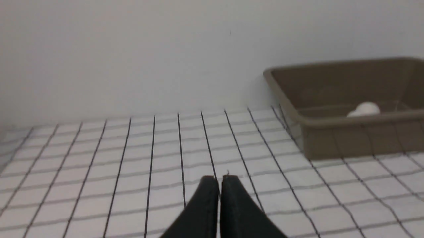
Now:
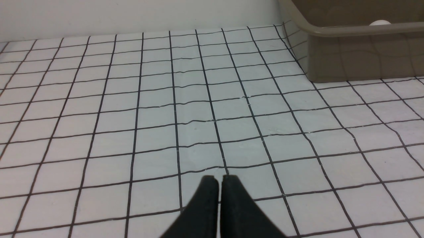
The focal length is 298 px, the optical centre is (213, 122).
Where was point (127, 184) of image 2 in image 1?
out of view
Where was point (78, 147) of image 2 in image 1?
[94, 229]
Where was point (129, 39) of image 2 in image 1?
[141, 122]
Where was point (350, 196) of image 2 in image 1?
out of view
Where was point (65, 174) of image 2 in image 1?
out of view
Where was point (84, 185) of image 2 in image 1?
out of view
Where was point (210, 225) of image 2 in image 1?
on the gripper
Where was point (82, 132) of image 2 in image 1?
[99, 214]
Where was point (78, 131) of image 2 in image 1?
[94, 213]
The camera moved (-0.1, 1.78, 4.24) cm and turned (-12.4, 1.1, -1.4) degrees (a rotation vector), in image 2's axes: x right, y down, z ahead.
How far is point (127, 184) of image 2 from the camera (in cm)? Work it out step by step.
In image 1: out of view, so can't triangulate
Depth by eye: about 29.9 cm
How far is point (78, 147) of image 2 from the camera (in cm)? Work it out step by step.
In image 1: (94, 229)
Lens distortion: small
With the camera's turn undone = (94, 229) rotated by (12.4, -1.1, 1.4) degrees = (92, 158)
Disparity in x = 92 - 78 = 14 px
Pixels from centre = 92 - 213 = -121 px
Depth = (focal length * move right - pixels from centre * move ahead) / disparity = (298 * (-0.1) - (-121) * 4.24) / 14 = (-29.8 - (-513.04)) / 14 = 483.24 / 14 = 34.5 cm
